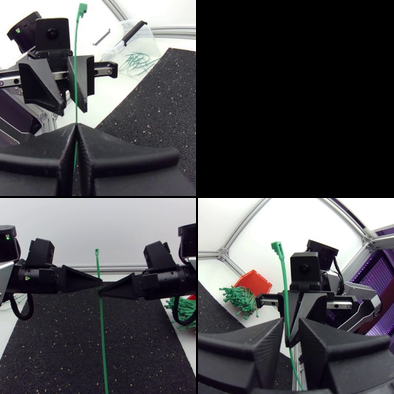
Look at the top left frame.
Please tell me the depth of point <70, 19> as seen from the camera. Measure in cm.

69.8 cm.

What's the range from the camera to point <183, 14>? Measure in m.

0.435 m.

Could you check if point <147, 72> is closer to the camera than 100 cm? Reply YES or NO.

YES.

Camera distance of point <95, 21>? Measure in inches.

29.4 in.

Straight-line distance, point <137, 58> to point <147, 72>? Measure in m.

0.125 m.

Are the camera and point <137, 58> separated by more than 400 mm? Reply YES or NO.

YES.

